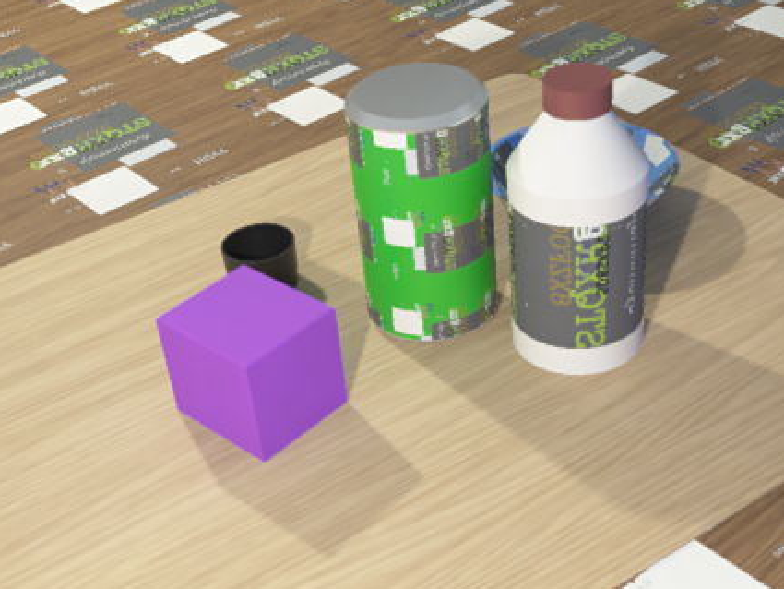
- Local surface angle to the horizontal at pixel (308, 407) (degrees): 90
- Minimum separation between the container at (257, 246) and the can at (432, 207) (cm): 4.4
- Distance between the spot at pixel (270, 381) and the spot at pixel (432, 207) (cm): 10.8
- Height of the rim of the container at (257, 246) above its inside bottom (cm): 1.9
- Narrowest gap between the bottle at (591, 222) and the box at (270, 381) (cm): 8.7
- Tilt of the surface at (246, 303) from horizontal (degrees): 0
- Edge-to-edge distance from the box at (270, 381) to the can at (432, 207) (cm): 4.7
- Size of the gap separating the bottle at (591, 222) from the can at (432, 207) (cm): 1.1
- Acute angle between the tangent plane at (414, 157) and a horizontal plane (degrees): 90
